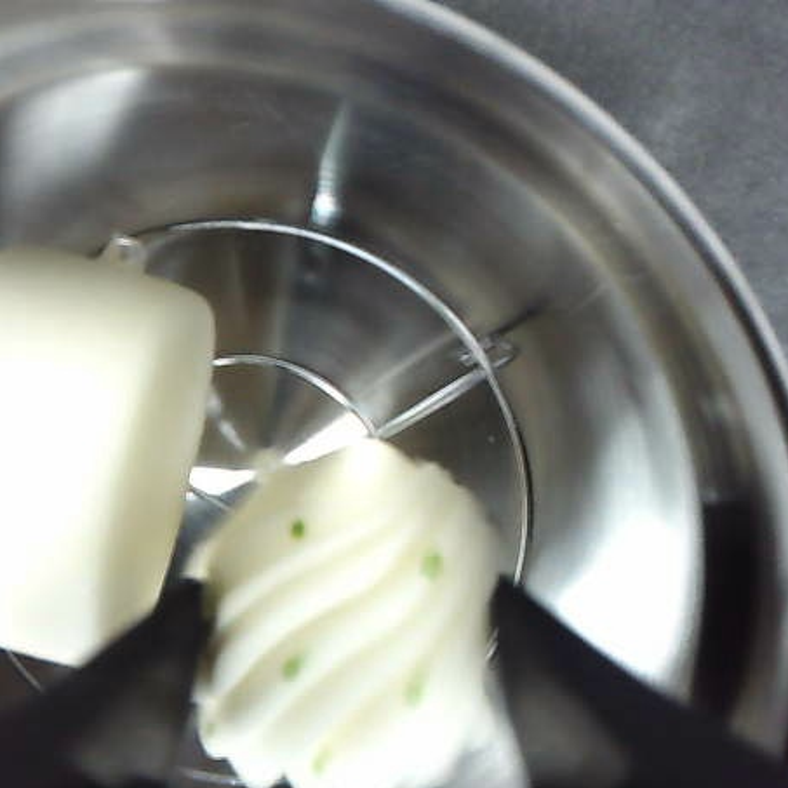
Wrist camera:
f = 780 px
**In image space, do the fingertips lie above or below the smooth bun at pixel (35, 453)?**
below

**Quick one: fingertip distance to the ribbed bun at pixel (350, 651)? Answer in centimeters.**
1.3 cm

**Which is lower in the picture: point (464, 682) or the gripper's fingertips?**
point (464, 682)

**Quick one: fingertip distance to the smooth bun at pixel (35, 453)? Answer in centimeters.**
5.2 cm

